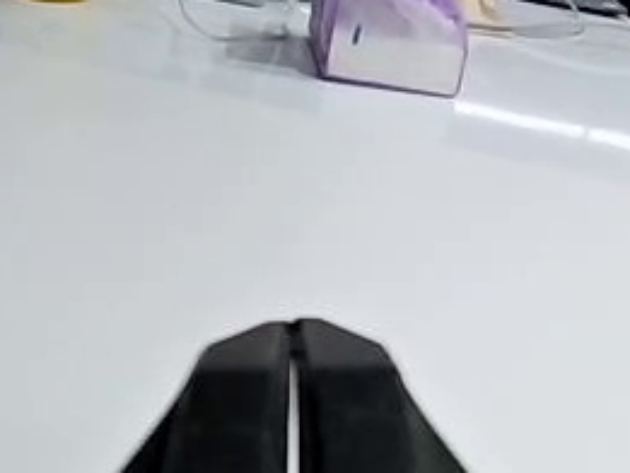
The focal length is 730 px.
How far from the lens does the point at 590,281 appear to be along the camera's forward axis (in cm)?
30.6

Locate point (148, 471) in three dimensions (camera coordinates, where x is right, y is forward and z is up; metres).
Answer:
(-0.016, 0.068, -0.023)

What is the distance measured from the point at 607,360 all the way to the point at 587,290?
4.9 centimetres

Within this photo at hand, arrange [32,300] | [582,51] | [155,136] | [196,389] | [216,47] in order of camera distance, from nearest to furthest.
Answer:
[196,389], [32,300], [155,136], [216,47], [582,51]

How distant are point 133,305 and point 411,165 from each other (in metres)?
0.20

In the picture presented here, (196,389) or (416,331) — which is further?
(416,331)

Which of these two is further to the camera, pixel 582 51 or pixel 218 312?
pixel 582 51

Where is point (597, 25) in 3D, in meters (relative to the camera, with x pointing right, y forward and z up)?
(0.316, 0.880, 0.234)

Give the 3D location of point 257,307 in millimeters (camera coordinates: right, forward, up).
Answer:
(-19, 243, -24)

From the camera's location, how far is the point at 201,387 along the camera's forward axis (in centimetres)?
7.8

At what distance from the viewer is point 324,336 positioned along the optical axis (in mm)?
90

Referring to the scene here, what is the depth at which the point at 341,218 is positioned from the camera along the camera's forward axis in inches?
12.50

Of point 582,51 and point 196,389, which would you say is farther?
point 582,51

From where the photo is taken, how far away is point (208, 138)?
0.37 meters

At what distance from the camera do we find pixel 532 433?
0.695 ft

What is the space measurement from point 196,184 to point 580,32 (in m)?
0.62

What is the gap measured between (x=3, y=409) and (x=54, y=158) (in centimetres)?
16.1

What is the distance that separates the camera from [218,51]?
51.7 cm

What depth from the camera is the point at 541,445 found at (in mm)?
208

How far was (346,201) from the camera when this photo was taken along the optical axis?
334 millimetres

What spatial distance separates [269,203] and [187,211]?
3.8 cm

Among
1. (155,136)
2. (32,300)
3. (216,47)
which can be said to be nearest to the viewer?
(32,300)

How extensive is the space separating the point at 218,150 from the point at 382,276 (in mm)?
123
